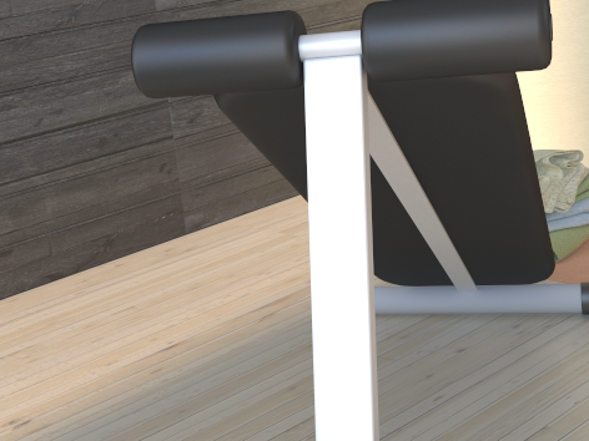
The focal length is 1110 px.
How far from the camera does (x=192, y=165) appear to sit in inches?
124

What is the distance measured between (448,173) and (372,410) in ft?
1.60

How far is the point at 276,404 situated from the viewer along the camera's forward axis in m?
2.00

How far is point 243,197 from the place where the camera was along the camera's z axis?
3.30m

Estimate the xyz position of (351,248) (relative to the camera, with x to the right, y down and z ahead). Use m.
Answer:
(0.06, 0.03, 1.15)

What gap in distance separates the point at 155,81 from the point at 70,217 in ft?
5.73

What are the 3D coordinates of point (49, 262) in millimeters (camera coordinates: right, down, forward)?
(-636, 109, 2836)

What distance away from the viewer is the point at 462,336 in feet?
7.29

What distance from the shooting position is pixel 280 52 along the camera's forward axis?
1136mm

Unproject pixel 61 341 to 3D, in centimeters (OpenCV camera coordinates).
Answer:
(-51, 27, 242)

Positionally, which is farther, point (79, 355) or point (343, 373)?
point (79, 355)

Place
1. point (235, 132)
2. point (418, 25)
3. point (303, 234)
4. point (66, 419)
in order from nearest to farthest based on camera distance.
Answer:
point (418, 25)
point (66, 419)
point (303, 234)
point (235, 132)

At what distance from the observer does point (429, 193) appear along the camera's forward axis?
163cm

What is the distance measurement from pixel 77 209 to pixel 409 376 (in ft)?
3.85

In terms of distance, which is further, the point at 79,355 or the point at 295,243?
the point at 295,243

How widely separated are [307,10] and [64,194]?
1.02m

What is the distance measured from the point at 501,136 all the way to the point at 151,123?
1.78 meters

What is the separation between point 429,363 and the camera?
2.11 metres

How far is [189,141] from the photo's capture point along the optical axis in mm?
3123

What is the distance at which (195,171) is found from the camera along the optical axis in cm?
315

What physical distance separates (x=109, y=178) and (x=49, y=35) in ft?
1.37

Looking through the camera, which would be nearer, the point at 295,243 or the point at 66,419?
the point at 66,419

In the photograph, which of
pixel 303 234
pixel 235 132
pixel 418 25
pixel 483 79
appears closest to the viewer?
pixel 418 25
